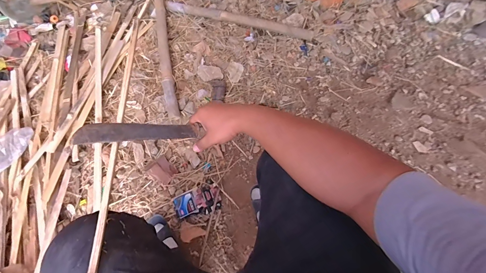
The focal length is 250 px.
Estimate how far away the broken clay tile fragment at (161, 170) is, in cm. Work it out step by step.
Opposite edges: (150, 162), (169, 183)
Actual size ≈ 9.3 cm
Size in the image = sqrt((169 - 150)^2 + (183 - 162)^2) = 28 px
Depth = focal length * actual size / size in the image = 250 * 9.3 / 28 = 83.0 cm
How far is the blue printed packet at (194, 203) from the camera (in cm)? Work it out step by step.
Opposite edges: (174, 208), (220, 196)
Actual size ≈ 15.2 cm
Size in the image = sqrt((220 - 174)^2 + (208 - 196)^2) = 48 px
Depth = focal length * actual size / size in the image = 250 * 15.2 / 48 = 79.2 cm
